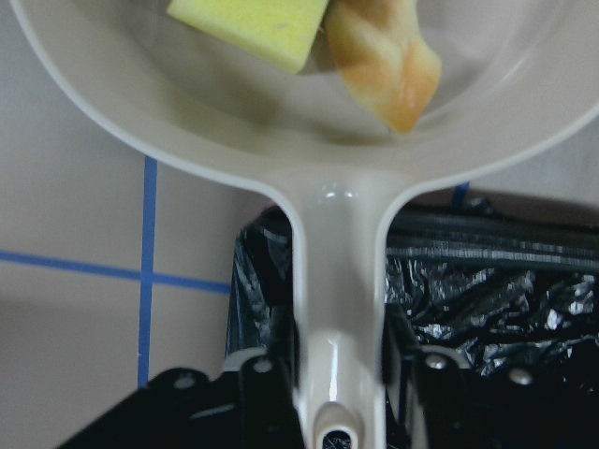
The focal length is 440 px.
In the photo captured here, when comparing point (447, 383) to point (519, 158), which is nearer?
point (447, 383)

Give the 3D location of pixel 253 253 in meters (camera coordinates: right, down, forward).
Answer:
(-0.039, 0.021, 0.318)

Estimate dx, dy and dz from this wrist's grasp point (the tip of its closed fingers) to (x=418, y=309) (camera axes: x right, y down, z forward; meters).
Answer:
(0.072, 0.025, 0.167)

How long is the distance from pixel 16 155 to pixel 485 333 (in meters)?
0.378

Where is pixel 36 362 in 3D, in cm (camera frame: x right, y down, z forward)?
(-23.6, 12.2, 38.1)

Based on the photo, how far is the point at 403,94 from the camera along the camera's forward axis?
18.3cm

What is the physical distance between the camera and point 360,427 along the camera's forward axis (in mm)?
140

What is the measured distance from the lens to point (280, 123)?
0.191 m

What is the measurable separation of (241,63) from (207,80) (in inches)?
0.63

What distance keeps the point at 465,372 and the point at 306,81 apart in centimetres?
13.3

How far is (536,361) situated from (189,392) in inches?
12.59

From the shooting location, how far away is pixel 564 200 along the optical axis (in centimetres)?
32.9

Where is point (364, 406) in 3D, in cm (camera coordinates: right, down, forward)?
(1.8, 5.9, 14.1)

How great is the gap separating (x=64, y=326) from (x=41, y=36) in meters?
0.304

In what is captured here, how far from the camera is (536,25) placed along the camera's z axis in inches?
6.87

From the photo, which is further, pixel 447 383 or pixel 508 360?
pixel 508 360

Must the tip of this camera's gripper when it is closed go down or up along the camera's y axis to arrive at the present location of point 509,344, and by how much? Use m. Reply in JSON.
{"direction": "down", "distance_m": 0.054}

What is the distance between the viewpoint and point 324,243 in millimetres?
144

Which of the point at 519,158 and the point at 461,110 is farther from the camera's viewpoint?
the point at 461,110

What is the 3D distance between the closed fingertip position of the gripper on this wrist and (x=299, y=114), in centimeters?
9.3

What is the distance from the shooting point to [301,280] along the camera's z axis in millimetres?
142

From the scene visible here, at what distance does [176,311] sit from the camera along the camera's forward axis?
1.193 ft

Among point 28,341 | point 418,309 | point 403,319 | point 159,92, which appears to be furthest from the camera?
point 28,341

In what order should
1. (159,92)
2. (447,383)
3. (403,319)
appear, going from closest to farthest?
(447,383) < (403,319) < (159,92)

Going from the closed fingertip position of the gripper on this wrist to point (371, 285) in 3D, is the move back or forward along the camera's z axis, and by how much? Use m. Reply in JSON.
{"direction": "back", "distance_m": 0.018}

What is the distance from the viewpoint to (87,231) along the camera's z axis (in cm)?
34.5

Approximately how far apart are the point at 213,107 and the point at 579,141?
0.271 metres
